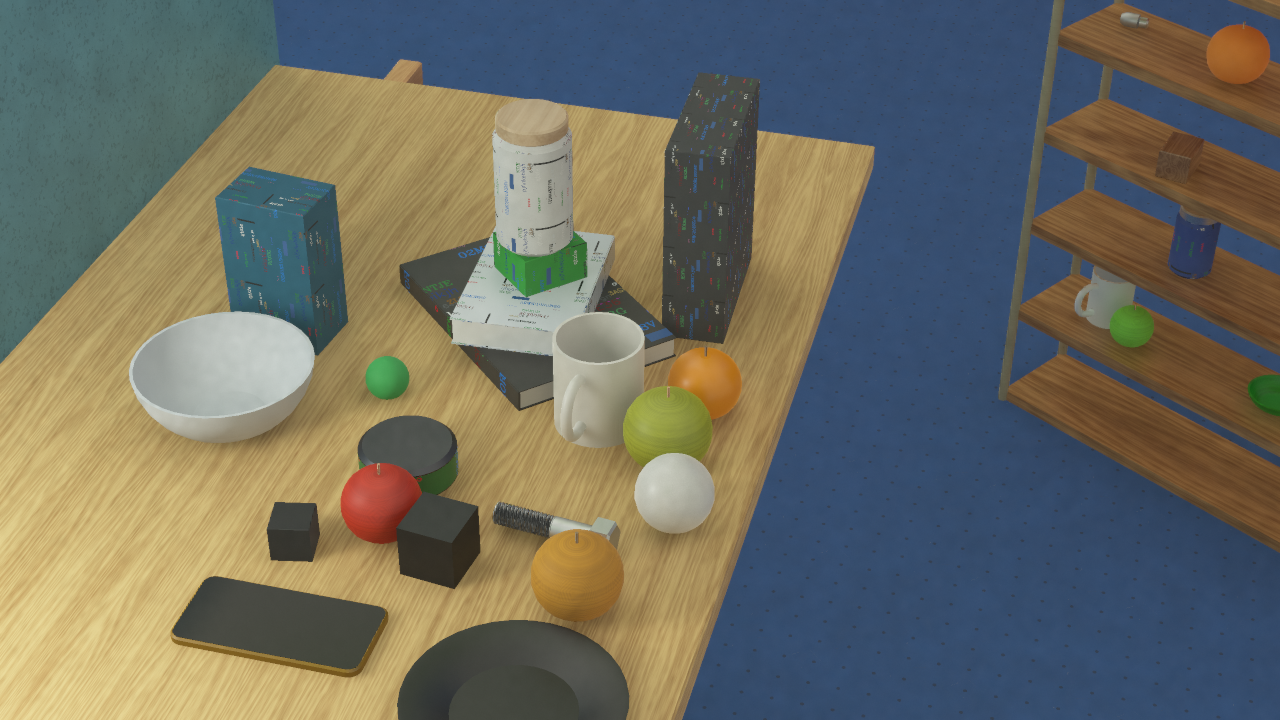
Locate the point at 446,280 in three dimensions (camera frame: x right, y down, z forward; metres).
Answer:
(-0.188, -0.077, 1.912)

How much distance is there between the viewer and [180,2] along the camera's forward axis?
2.066 metres

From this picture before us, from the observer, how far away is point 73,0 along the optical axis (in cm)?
185.5

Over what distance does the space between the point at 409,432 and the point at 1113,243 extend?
1.501 m

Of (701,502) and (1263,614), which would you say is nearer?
(701,502)

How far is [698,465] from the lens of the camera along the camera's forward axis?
1.619 metres

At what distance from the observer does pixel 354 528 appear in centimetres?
160.2

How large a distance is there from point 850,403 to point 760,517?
0.320 metres

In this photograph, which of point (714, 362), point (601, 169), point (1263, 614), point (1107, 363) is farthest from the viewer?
point (1107, 363)

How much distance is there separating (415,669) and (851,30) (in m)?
2.913

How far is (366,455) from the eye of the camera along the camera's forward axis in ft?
5.469

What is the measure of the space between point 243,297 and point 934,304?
172.8 cm

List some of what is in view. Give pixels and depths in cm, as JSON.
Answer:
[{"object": "ball", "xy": [387, 377], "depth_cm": 176.4}, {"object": "block", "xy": [438, 540], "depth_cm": 155.9}]

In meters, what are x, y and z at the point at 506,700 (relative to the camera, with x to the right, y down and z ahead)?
(-0.100, 0.256, 1.478)

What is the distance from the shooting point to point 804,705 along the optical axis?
8.416ft

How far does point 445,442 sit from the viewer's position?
1.682 meters

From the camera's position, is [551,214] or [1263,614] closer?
[551,214]

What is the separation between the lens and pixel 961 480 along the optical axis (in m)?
2.946
